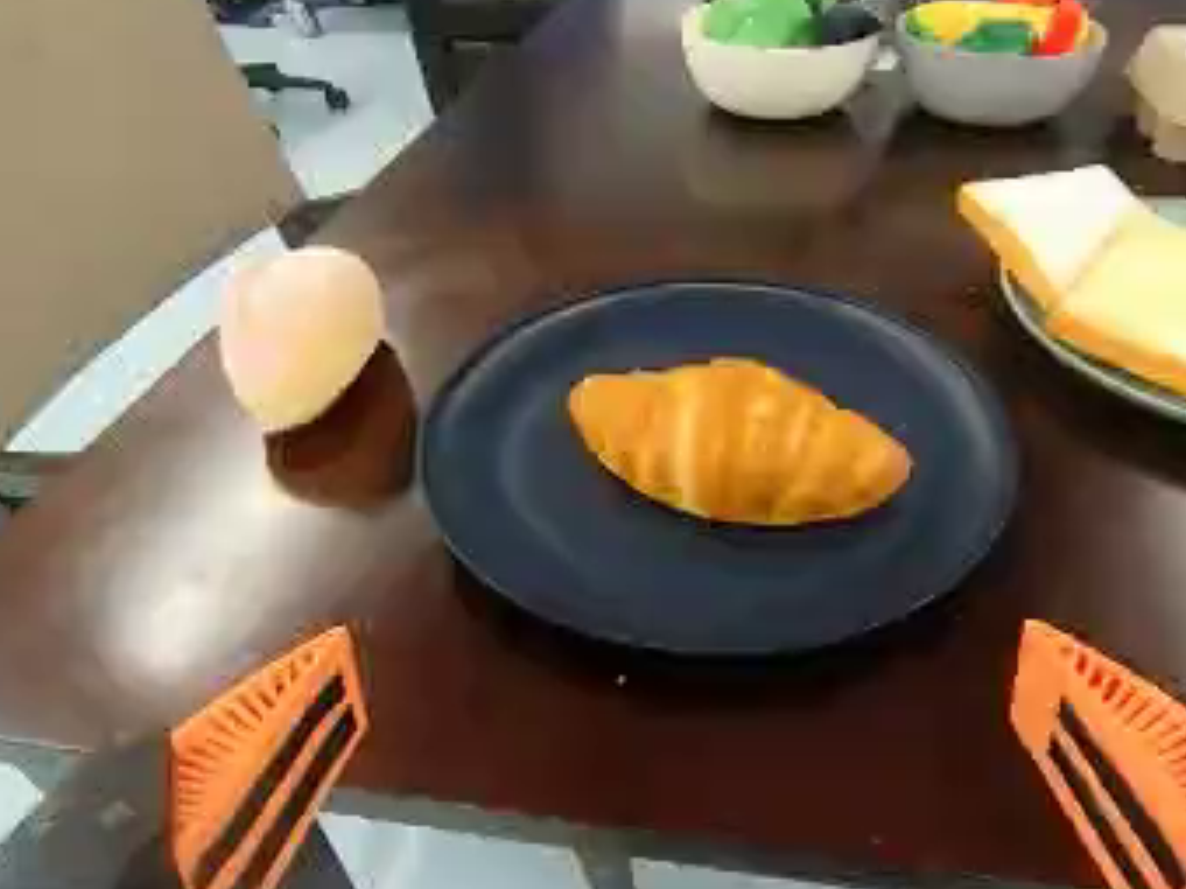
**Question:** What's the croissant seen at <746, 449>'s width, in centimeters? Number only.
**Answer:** 6.7

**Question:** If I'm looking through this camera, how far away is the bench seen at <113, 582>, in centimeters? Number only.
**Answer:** 31.9

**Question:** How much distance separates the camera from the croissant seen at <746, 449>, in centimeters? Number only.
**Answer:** 31.9

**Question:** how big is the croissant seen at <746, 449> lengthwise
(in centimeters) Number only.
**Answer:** 12.7

